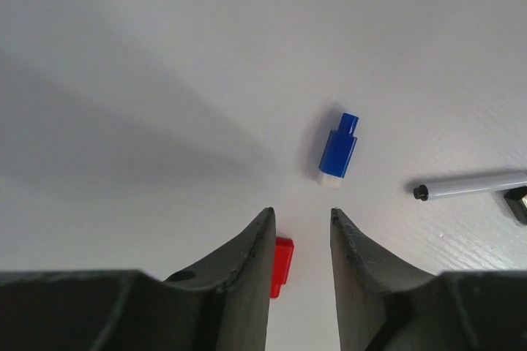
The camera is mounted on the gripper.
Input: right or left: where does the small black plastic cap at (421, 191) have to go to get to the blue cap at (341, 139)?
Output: Left
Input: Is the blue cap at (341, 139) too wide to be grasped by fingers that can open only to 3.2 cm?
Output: Nope
